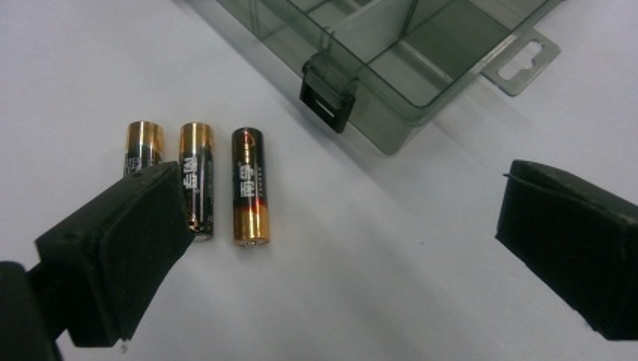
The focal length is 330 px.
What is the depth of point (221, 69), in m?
0.167
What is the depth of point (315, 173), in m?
0.149
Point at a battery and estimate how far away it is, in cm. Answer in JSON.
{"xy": [252, 226], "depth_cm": 12.5}
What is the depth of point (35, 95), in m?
0.151
